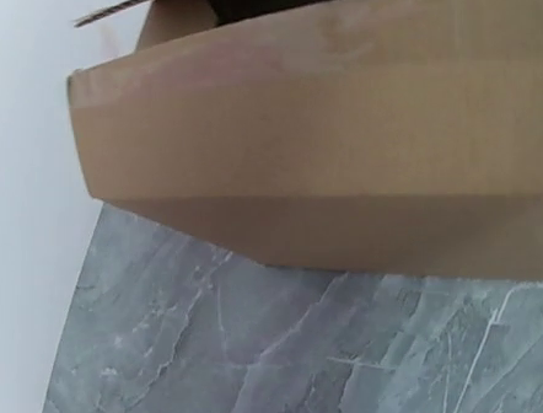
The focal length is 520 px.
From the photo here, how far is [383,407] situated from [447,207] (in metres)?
0.185

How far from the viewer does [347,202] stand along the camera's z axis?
19.0 centimetres

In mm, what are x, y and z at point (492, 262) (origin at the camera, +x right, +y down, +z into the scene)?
(114, 29, 252)

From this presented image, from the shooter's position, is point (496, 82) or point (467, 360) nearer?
point (496, 82)

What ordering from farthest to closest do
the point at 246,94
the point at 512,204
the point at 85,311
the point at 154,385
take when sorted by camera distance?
the point at 85,311 > the point at 154,385 > the point at 246,94 > the point at 512,204

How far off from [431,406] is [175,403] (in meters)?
0.213

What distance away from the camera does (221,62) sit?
0.185 metres

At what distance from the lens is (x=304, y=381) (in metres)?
0.344

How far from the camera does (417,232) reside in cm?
21.5

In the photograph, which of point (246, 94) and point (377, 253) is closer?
point (246, 94)

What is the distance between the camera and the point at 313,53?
0.163 meters

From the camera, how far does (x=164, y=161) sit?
22.4 cm

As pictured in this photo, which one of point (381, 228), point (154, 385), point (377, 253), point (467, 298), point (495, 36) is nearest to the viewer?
point (495, 36)

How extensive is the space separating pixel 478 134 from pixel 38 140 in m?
0.441

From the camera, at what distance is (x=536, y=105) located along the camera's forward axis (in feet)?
0.429

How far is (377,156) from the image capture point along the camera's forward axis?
16.7cm

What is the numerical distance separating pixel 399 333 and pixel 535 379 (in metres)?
0.093

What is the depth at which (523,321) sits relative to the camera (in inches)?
10.88

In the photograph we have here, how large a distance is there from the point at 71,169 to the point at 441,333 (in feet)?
1.278

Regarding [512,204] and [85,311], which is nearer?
[512,204]

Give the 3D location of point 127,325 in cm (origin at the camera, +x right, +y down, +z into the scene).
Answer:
(-13.6, 10.8, 46.0)

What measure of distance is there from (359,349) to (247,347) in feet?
0.299

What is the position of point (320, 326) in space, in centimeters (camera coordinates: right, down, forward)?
(3.3, 8.3, 35.2)
